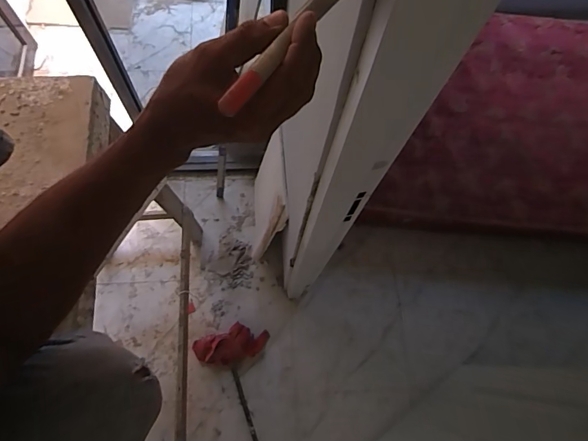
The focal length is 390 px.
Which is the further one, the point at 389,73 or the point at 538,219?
the point at 538,219

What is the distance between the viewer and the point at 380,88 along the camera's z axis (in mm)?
442

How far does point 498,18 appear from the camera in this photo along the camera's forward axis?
6.592ft

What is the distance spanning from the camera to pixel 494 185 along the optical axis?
168.8 centimetres

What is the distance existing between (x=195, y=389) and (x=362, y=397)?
2.169ft

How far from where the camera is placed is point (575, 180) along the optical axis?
6.097 ft

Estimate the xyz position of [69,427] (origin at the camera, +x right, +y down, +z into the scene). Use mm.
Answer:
(-181, 167, 313)

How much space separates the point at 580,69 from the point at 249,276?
1.997m

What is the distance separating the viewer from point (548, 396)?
105.6 cm

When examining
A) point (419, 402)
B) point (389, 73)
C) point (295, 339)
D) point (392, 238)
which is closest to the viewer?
point (389, 73)

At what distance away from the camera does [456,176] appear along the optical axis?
1682 millimetres

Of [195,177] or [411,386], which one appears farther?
[195,177]

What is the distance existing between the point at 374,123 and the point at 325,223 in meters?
0.386

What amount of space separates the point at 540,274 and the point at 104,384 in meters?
2.250

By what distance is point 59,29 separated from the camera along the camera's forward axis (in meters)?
2.075

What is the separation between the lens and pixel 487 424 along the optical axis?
1121mm

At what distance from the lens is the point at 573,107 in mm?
1933

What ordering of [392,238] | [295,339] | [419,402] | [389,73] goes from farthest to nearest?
[392,238]
[295,339]
[419,402]
[389,73]

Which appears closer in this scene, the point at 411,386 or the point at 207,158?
the point at 411,386

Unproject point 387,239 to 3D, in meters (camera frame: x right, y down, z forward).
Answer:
(0.433, 0.091, 1.828)

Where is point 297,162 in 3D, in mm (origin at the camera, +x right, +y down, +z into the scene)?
(13, -196, 1325)

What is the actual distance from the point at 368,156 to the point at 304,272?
0.796 metres

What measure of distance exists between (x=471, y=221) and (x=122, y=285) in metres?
1.520
